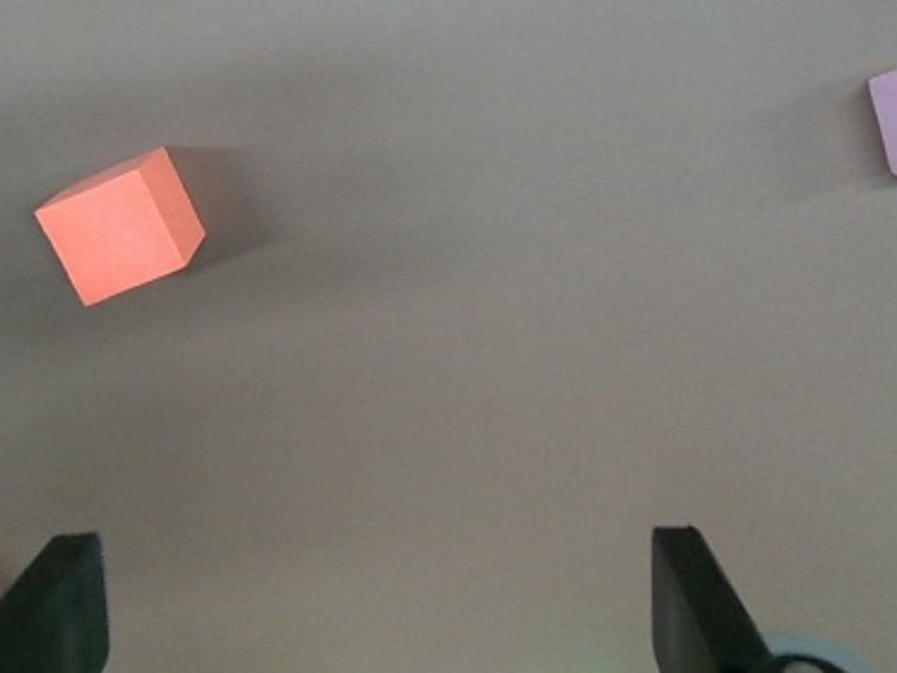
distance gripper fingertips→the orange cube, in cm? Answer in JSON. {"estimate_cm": 37.1}
